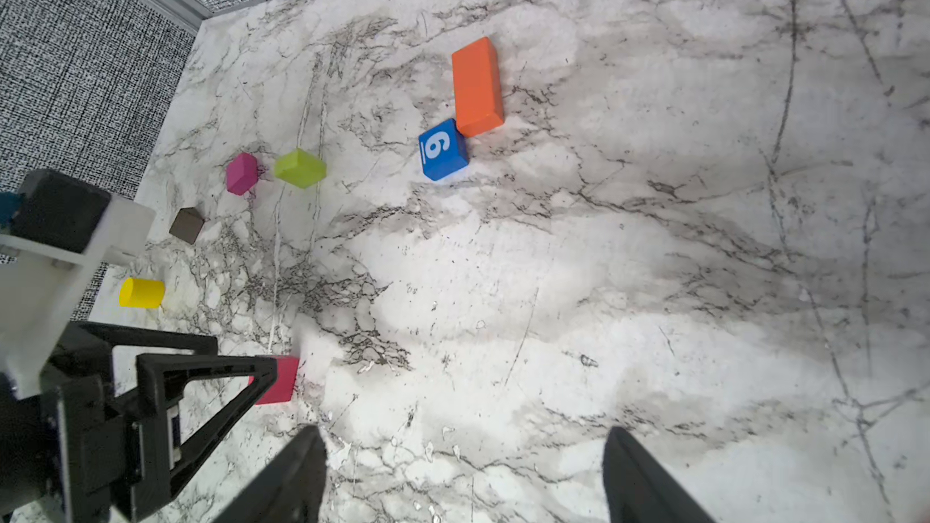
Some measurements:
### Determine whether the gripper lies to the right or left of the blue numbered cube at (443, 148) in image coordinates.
right

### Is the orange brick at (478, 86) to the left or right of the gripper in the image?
right

